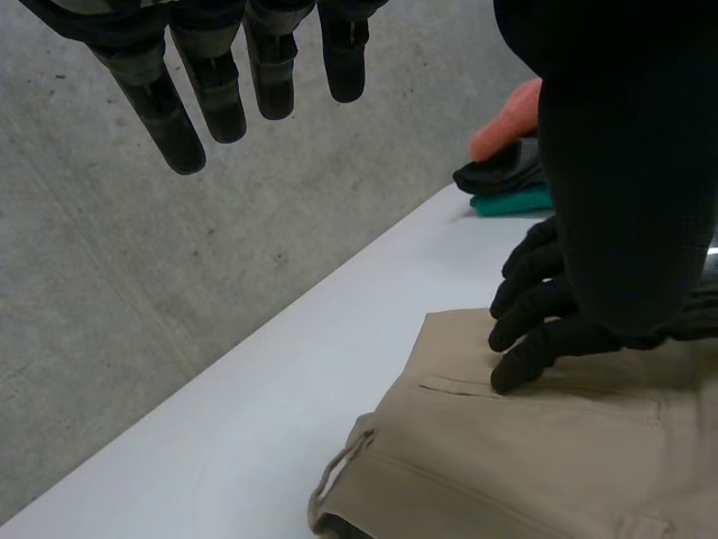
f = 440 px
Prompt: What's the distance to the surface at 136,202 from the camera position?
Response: In this image, the depth of the surface at 136,202 is roughly 60.0 cm.

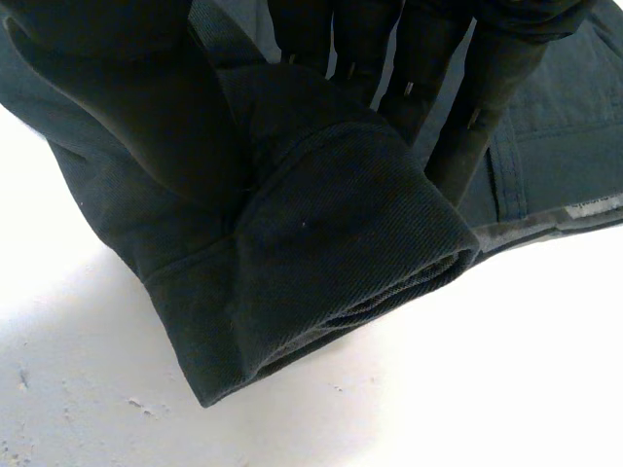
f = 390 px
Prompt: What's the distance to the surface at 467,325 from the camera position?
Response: In this image, the depth of the surface at 467,325 is roughly 17.4 cm.

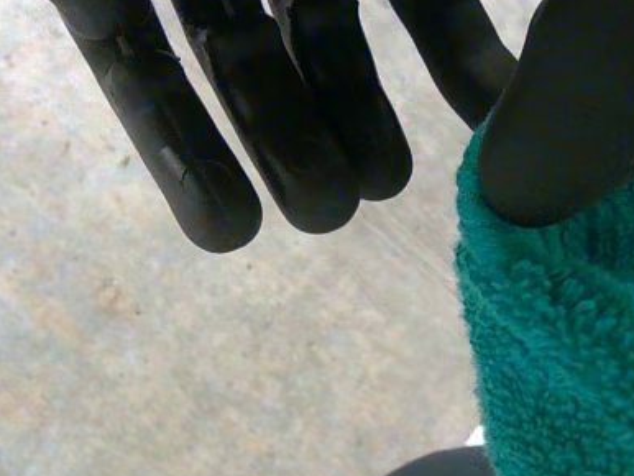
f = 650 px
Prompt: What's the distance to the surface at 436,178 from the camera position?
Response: In this image, the depth of the surface at 436,178 is roughly 74.8 cm.

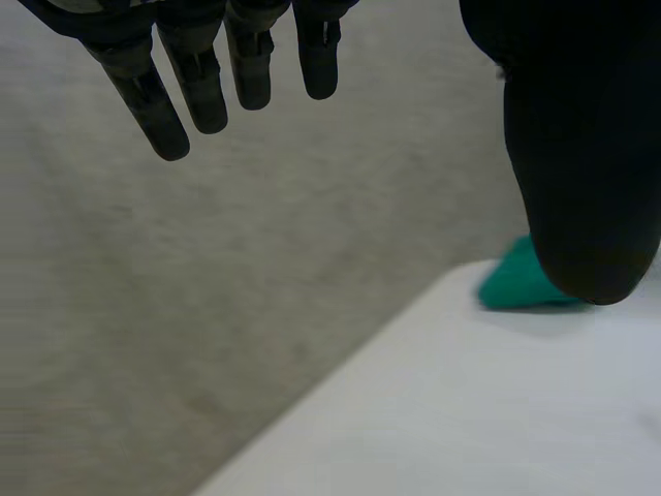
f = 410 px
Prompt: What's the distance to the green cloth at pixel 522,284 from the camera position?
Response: In this image, the depth of the green cloth at pixel 522,284 is roughly 57.5 cm.

